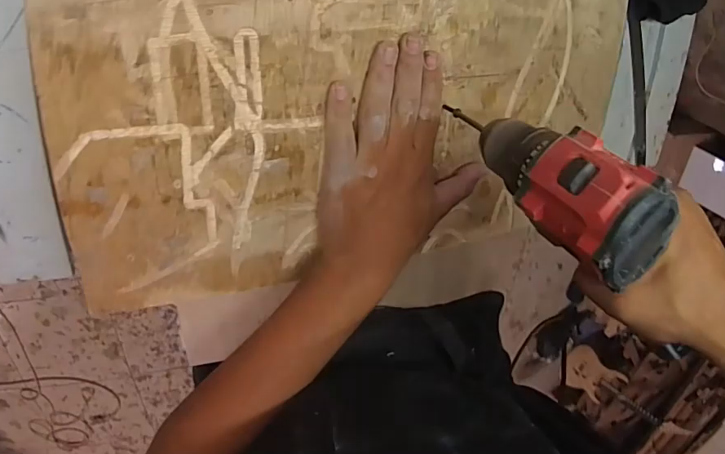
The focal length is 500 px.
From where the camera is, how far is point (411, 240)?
384 mm

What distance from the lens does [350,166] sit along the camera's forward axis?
1.156ft

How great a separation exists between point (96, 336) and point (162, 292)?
4.120 ft

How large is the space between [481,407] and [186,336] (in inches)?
10.44

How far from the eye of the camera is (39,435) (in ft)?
4.896

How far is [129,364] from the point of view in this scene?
148.6cm

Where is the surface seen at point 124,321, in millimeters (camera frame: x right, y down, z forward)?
(-724, 312, 1407)

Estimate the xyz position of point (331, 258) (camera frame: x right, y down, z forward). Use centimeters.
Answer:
(-2.3, 2.4, 38.1)

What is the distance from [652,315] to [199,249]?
30.9cm

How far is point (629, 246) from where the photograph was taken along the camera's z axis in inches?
8.51

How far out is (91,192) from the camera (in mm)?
300

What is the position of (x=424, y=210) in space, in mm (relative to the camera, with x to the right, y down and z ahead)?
(49, -13, 388)

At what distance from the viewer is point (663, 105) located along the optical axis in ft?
2.122

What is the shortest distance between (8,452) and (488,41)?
83.81 inches

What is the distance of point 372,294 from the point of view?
0.381 meters

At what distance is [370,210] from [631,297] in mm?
193

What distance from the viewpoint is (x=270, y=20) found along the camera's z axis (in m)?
0.291
